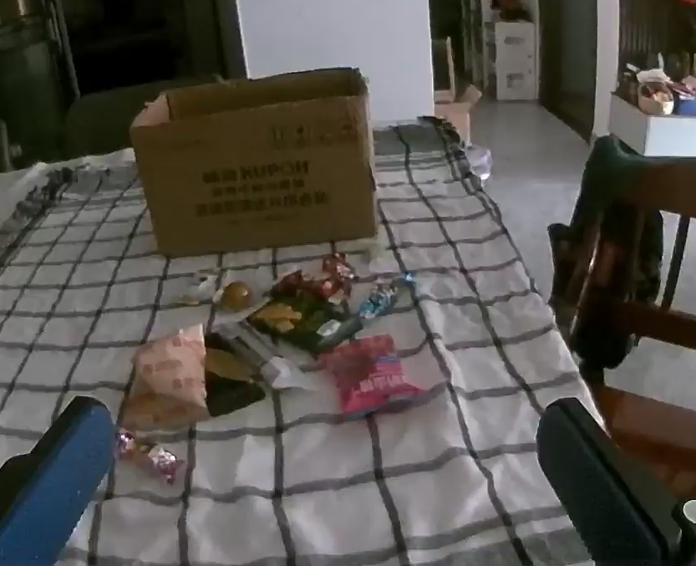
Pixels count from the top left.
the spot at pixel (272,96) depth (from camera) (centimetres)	58
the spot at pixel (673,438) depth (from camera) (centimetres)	54
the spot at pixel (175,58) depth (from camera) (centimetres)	169
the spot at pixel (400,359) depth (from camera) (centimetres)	39
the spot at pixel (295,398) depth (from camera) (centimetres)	36
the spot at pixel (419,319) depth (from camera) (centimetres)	41
